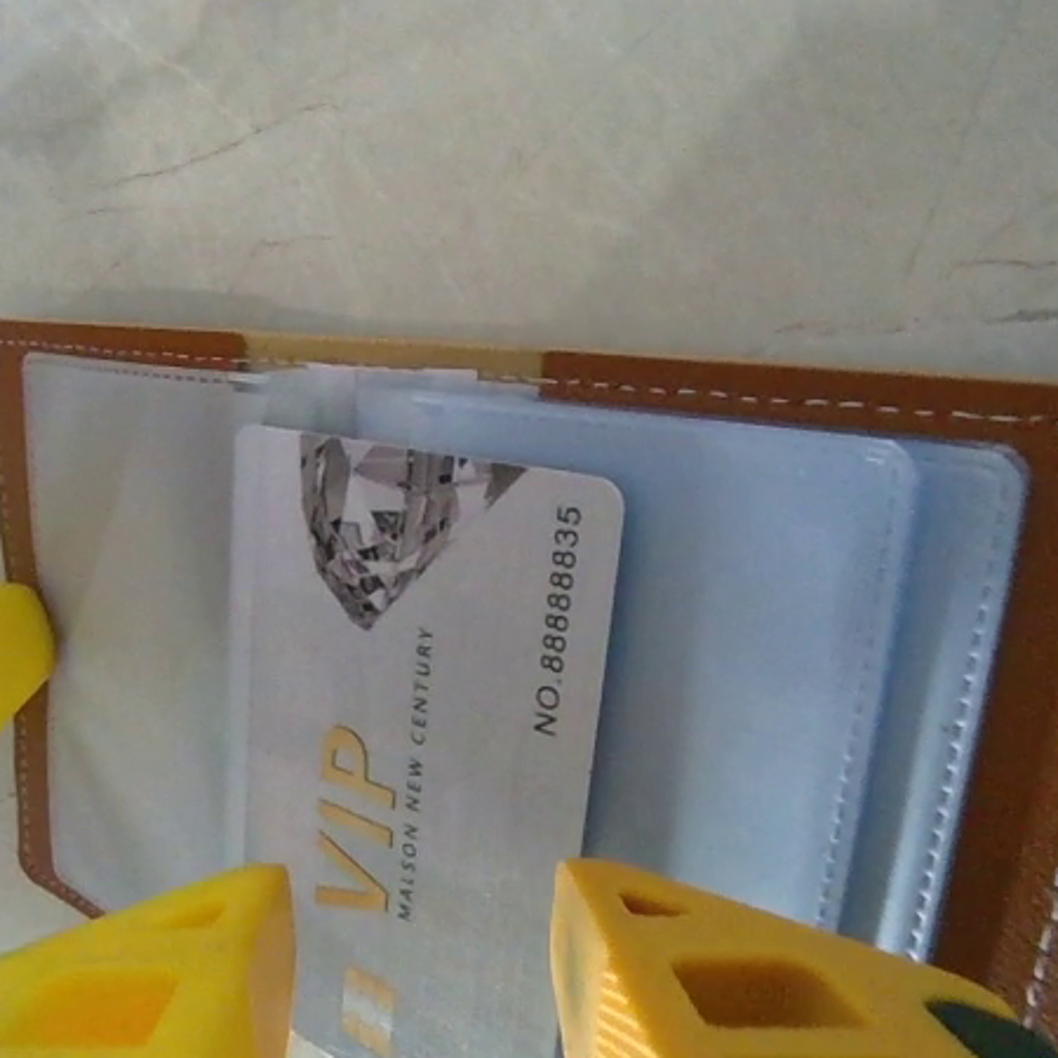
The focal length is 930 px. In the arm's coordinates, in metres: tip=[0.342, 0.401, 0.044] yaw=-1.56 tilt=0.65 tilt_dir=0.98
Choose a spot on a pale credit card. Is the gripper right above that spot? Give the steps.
Pale credit card: pixel (422, 751)
Going straight down, the gripper lands at: (500, 851)
Error right in the picture ~ -0.010 m
Error up in the picture ~ 0.010 m
Picture right, in the arm's axes = (cos(yaw), sin(yaw)) = (cos(-1.56), sin(-1.56)) = (0.011, -1.000)
Picture up, in the arm's axes = (-sin(yaw), cos(yaw)) = (1.000, 0.011)
Move = error right * picture right + error up * picture up = -0.010 * (0.011, -1.000) + 0.010 * (1.000, 0.011) = (0.010, 0.010) m
Goal = tip + move = (0.342, 0.401) + (0.010, 0.010) = (0.352, 0.411) m
Distance to move = sqrt(0.010**2 + 0.010**2) = 0.014 m
Lined up (within 0.02 m)? 0.014 < 0.02, so yes
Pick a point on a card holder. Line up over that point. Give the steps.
Card holder: pixel (1056, 706)
Going straight down, the gripper lands at: (500, 851)
Error right in the picture ~ 0.052 m
Error up in the picture ~ 0.023 m
Picture right, in the arm's axes = (cos(yaw), sin(yaw)) = (cos(-1.56), sin(-1.56)) = (0.011, -1.000)
Picture up, in the arm's axes = (-sin(yaw), cos(yaw)) = (1.000, 0.011)
Move = error right * picture right + error up * picture up = 0.052 * (0.011, -1.000) + 0.023 * (1.000, 0.011) = (0.024, -0.052) m
Goal = tip + move = (0.342, 0.401) + (0.024, -0.052) = (0.366, 0.349) m
Distance to move = sqrt(0.024**2 + (-0.052)**2) = 0.057 m
Lined up already (within 0.02 m)? 0.057 >= 0.02, so no
